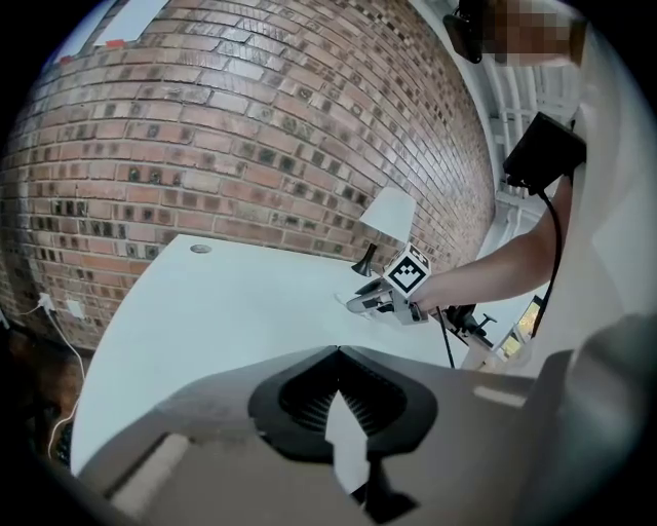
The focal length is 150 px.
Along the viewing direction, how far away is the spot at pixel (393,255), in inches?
Roughly 37.0 inches from the viewpoint.
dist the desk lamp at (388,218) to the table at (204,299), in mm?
That's roughly 567 millimetres.
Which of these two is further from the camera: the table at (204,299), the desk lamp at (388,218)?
My answer is the desk lamp.
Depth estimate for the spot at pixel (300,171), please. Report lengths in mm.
The camera is 466 millimetres from the spot at pixel (300,171).
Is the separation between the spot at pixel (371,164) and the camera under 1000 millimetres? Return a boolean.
True
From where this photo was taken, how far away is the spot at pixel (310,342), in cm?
Close to 24.2 centimetres.
